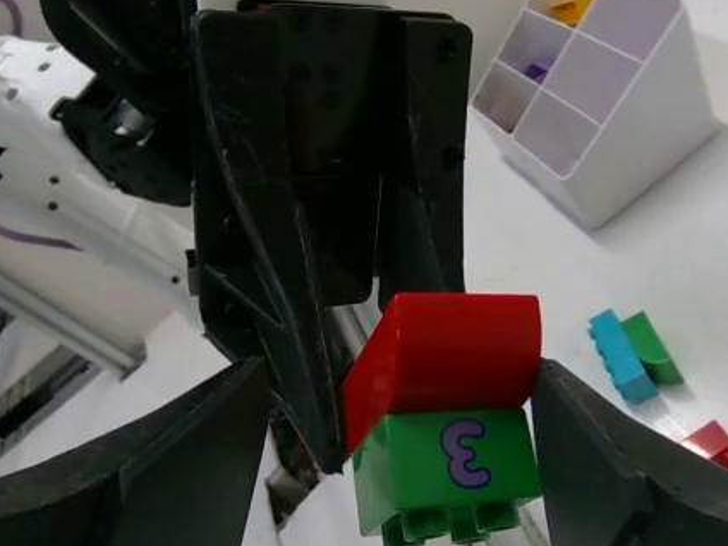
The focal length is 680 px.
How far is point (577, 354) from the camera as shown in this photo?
1.685 ft

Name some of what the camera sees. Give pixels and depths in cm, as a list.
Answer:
- green brick (450, 471): 13.2 cm
- tray (598, 91): 56.0 cm

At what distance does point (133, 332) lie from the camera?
0.913 metres

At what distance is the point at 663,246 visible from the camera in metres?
0.523

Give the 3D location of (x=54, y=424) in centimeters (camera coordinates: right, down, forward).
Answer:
(-41.7, 20.6, 93.9)

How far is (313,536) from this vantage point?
0.561m

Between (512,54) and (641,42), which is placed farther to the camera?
(512,54)

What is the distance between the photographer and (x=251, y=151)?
0.594 feet

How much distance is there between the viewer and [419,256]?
0.196 meters

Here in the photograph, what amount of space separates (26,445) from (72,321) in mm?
224

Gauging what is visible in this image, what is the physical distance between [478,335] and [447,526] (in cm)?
3.9

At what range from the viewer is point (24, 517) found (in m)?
0.065

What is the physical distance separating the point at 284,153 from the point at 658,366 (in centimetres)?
34.7

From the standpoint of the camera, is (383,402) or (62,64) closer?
(383,402)

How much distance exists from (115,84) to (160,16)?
2.08 inches

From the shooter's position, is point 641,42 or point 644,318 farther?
point 641,42

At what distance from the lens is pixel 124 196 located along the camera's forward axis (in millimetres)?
529

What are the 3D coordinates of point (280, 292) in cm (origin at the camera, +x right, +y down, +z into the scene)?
(-2.1, 0.5, 17.7)
